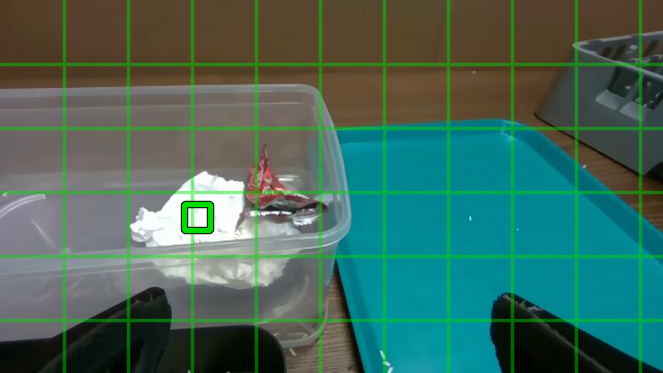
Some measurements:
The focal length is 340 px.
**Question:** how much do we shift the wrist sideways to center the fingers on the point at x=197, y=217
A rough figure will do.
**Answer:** left by 105 millimeters

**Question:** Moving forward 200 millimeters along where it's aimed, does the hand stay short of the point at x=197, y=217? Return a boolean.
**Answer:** false

